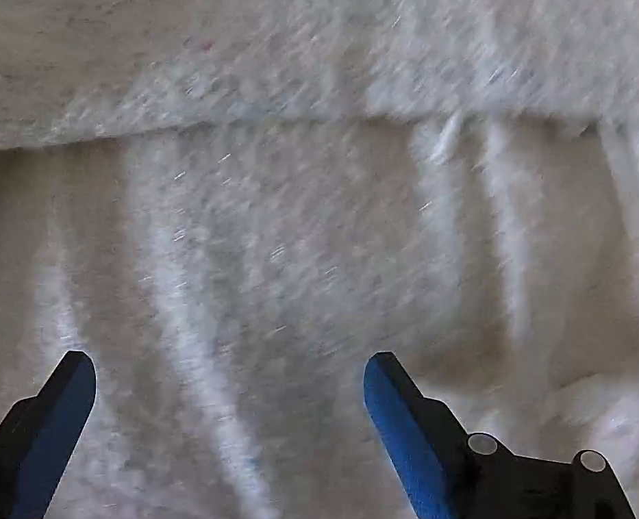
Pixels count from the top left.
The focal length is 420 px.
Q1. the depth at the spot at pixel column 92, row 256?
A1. About 14.8 cm

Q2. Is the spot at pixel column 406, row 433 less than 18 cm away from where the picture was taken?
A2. Yep

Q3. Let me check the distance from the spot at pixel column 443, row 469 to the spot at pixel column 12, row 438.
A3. About 8.8 cm

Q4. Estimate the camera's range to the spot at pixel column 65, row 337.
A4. About 14.4 cm

